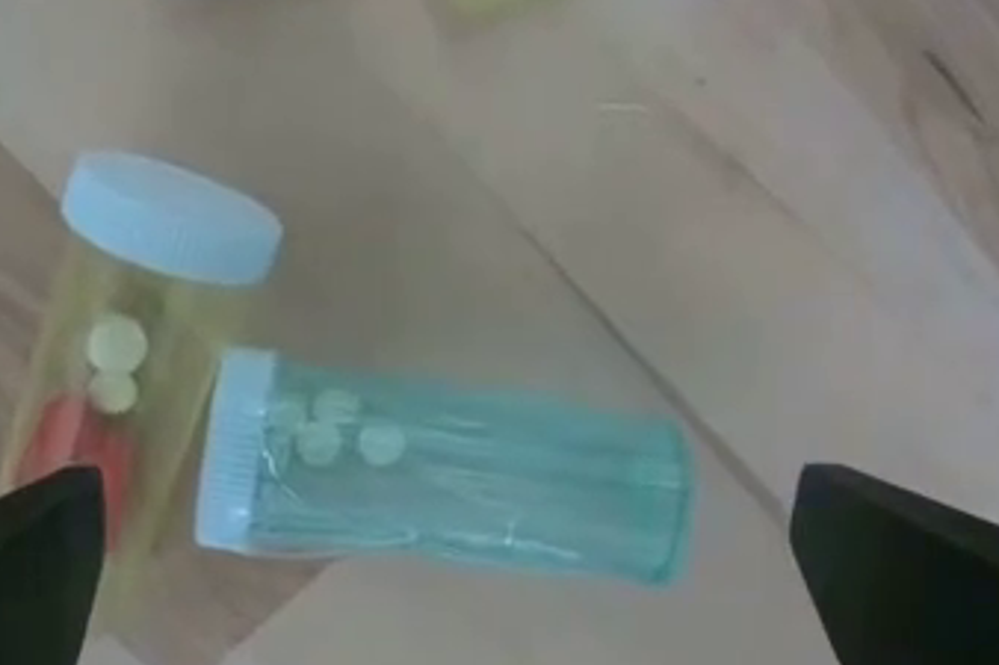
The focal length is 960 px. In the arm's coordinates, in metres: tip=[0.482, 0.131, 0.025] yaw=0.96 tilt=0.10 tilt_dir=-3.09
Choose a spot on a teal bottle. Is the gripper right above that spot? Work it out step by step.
Teal bottle: pixel (444, 477)
Going straight down, the gripper lands at: (448, 434)
Error right in the image ≈ 0.000 m
Error up in the image ≈ -0.005 m
Image right, in the arm's axes = (cos(yaw), sin(yaw)) = (cos(0.96), sin(0.96)) = (0.574, 0.819)
Image up, in the arm's axes = (-sin(yaw), cos(yaw)) = (-0.819, 0.574)
Move = error right × image right + error up × image up = 0.000 × (0.574, 0.819) + (-0.005) × (-0.819, 0.574) = (0.004, -0.003) m
New position = tip + move = (0.482, 0.131) + (0.004, -0.003) = (0.486, 0.128) m
Distance to move = √(0.004² + (-0.003)²) = 0.005 m
Lined up (within 0.02 m)? 0.005 < 0.02, so yes
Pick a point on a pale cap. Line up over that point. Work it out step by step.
Pale cap: pixel (172, 220)
Going straight down, the gripper lands at: (448, 434)
Error right in the image ≈ -0.033 m
Error up in the image ≈ 0.031 m
Image right, in the arm's axes = (cos(yaw), sin(yaw)) = (cos(0.96), sin(0.96)) = (0.574, 0.819)
Image up, in the arm's axes = (-sin(yaw), cos(yaw)) = (-0.819, 0.574)
Move = error right × image right + error up × image up = -0.033 × (0.574, 0.819) + 0.031 × (-0.819, 0.574) = (-0.044, -0.009) m
New position = tip + move = (0.482, 0.131) + (-0.044, -0.009) = (0.438, 0.122) m
Distance to move = √((-0.044)² + (-0.009)²) = 0.045 m
Lined up to begin with (within 0.02 m)? 0.045 ≥ 0.02, so no
